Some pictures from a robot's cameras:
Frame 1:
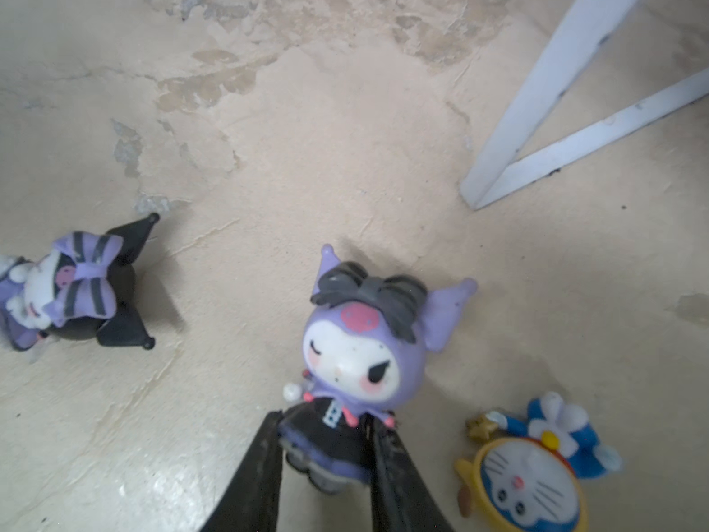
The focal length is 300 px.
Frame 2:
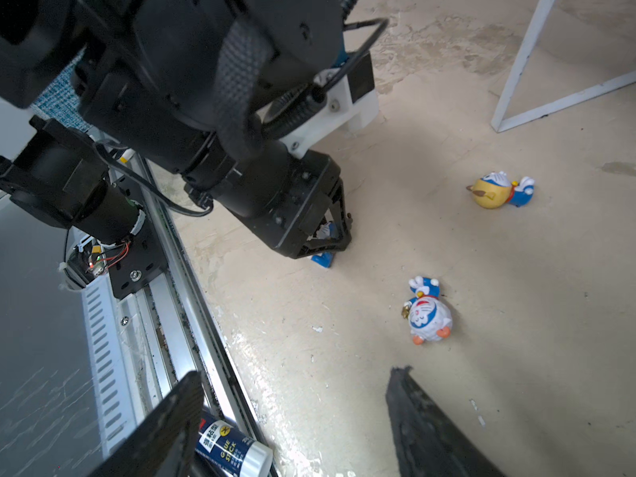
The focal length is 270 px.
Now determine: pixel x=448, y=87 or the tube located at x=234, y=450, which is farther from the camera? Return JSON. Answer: {"answer": "pixel x=448, y=87"}
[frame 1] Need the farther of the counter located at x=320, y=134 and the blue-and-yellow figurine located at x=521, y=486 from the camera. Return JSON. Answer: {"answer": "counter"}
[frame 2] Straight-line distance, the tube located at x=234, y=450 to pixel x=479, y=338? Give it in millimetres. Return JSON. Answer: {"answer_mm": 204}
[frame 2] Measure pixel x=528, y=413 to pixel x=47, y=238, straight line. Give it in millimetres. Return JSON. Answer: {"answer_mm": 604}
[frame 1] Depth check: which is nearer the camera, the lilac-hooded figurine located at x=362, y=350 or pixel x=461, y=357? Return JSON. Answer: {"answer": "lilac-hooded figurine located at x=362, y=350"}
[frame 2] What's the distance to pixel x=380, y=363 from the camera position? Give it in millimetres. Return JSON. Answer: {"answer_mm": 226}
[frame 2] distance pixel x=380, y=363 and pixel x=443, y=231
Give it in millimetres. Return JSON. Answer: {"answer_mm": 128}
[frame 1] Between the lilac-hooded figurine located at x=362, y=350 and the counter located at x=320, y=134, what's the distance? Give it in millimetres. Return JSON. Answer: {"answer_mm": 118}
